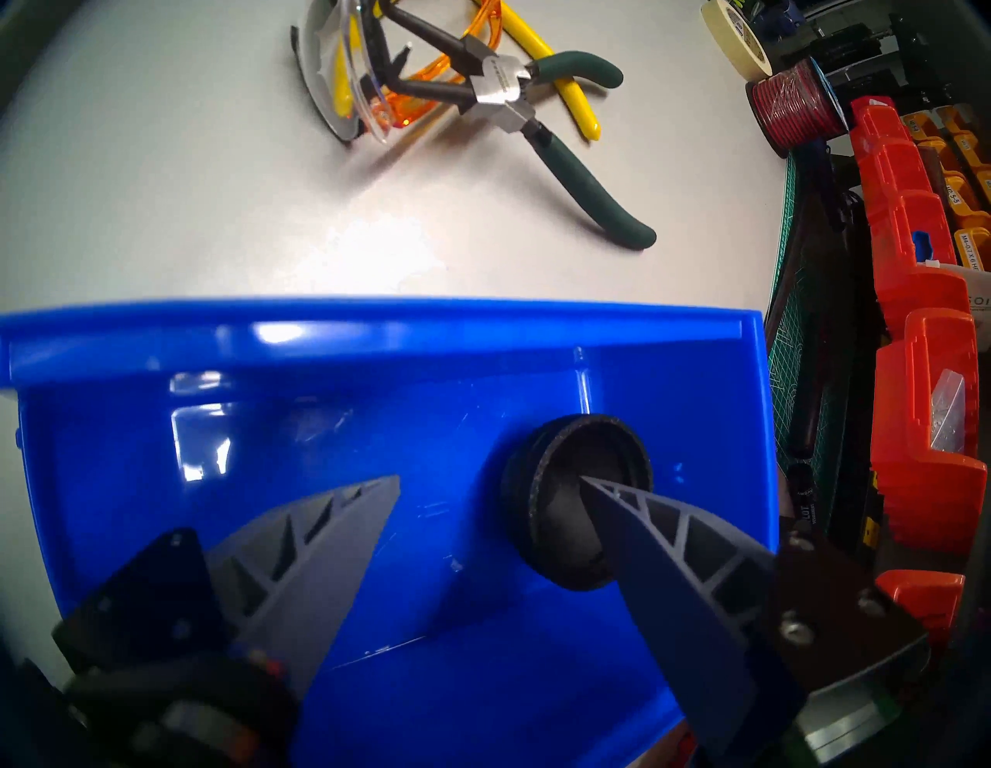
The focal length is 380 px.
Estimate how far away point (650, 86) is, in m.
0.229
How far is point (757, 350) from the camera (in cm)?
12.2
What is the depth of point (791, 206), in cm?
34.9
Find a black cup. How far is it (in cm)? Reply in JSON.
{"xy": [558, 471], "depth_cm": 14.1}
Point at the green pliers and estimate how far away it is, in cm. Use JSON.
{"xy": [561, 157], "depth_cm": 14.5}
